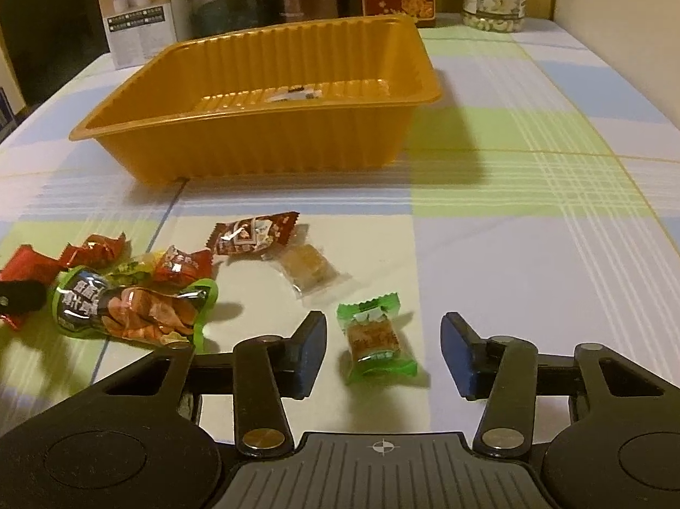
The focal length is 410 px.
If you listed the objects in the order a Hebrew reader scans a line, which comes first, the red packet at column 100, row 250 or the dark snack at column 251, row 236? the dark snack
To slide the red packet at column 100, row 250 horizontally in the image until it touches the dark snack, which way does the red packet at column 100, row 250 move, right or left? right
